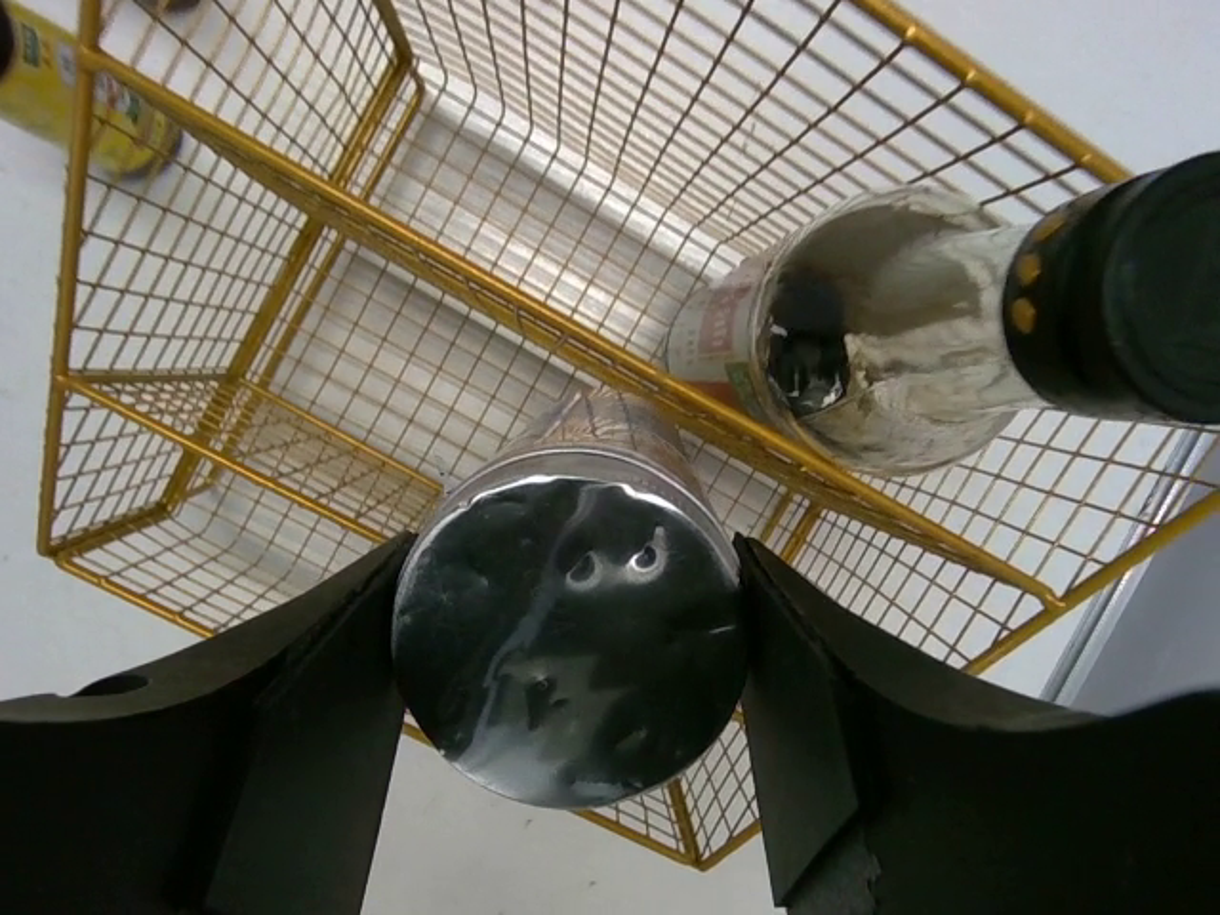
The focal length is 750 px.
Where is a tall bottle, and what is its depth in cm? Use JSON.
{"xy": [1119, 323], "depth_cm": 9.1}
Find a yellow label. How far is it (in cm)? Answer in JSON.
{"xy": [35, 81], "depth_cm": 24.9}
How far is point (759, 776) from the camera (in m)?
0.12
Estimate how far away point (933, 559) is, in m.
0.39
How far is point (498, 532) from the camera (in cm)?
11.1
